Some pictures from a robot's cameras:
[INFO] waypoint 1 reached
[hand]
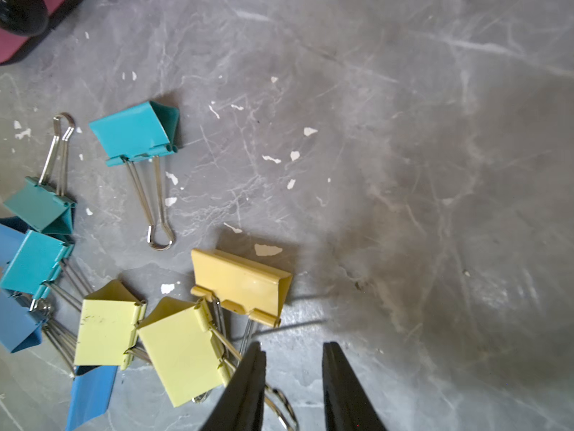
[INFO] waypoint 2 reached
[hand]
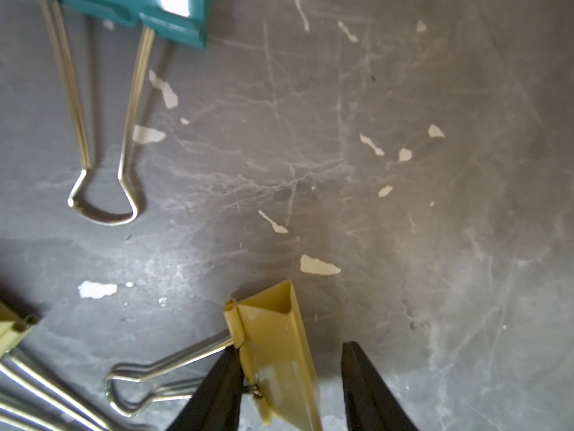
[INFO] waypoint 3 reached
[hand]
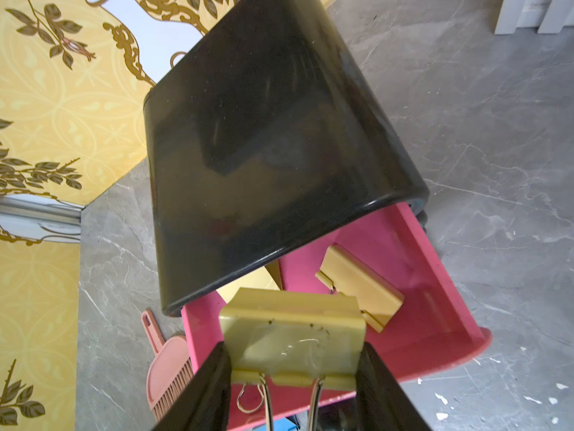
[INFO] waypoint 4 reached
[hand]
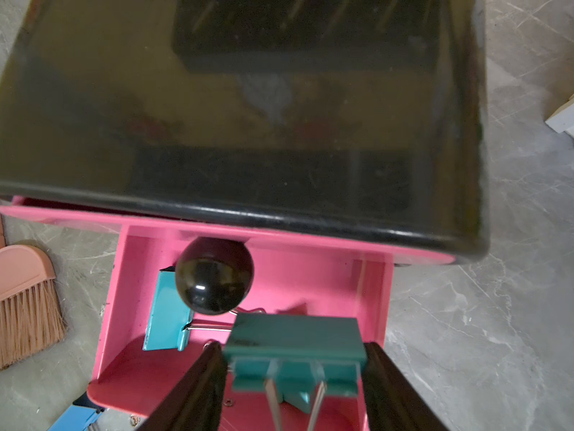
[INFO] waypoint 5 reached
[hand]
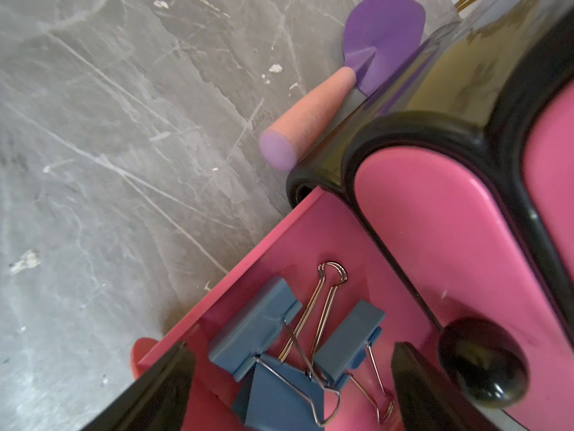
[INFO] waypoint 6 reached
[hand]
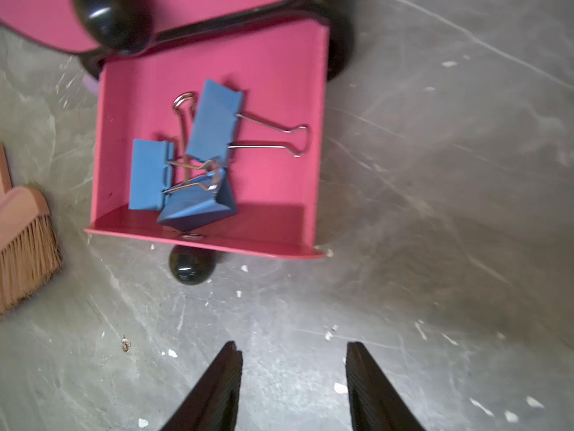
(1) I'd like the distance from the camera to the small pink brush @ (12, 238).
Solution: Roughly 26.1 cm.
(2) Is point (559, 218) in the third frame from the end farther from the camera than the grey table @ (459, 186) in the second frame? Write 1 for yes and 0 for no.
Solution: 1
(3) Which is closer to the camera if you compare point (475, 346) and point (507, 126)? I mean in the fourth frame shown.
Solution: Point (475, 346).
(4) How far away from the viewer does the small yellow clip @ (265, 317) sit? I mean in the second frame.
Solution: Roughly 8.3 cm.
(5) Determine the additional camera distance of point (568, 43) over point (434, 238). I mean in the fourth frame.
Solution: Roughly 20.3 cm.
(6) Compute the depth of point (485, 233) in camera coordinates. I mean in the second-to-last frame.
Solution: Roughly 7.0 cm.
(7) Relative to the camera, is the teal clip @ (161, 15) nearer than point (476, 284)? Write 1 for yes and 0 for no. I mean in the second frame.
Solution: 1
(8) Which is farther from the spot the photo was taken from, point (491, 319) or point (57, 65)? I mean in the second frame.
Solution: Point (491, 319).
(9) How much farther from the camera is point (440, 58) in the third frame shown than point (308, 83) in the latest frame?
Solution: 13.4 cm.
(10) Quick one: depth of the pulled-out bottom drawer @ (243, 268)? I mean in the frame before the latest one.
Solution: Roughly 11.3 cm.
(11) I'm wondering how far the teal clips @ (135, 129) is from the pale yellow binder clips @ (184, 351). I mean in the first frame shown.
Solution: Roughly 11.7 cm.
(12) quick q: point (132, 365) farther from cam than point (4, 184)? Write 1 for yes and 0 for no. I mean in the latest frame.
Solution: 0
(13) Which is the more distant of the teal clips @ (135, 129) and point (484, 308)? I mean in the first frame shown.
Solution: The teal clips @ (135, 129).
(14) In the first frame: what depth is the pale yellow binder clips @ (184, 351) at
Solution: Roughly 12.7 cm.
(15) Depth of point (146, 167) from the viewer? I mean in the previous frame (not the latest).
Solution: Roughly 13.6 cm.
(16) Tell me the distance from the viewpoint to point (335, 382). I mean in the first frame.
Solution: Roughly 7.1 cm.
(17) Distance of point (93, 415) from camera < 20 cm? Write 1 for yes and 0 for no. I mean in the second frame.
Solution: 1
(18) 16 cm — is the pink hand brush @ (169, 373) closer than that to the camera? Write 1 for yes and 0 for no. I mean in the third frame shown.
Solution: 0
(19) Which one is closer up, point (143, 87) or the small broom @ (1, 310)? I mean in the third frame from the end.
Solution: Point (143, 87).
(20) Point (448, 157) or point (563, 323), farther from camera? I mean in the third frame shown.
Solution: Point (448, 157).
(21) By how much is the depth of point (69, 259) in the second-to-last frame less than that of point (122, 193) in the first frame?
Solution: 5.1 cm.
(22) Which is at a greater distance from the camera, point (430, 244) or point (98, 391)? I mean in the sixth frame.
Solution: Point (98, 391).
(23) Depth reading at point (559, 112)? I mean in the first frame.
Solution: Roughly 8.7 cm.
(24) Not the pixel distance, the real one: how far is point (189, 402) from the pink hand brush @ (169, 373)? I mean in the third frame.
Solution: Roughly 41.0 cm.
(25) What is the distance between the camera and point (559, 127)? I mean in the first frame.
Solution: Roughly 8.7 cm.
